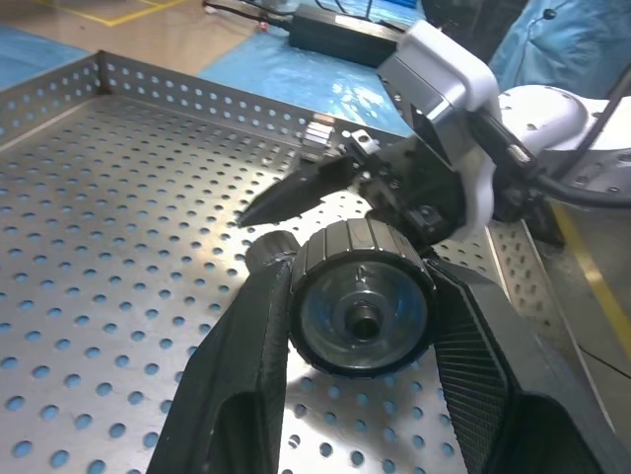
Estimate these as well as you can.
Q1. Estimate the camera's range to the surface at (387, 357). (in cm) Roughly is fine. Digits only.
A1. 10

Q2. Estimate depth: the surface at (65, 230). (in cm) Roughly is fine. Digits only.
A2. 24

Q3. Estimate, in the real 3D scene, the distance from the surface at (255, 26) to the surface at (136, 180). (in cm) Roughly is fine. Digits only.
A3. 57

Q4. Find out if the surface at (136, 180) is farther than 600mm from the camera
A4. no

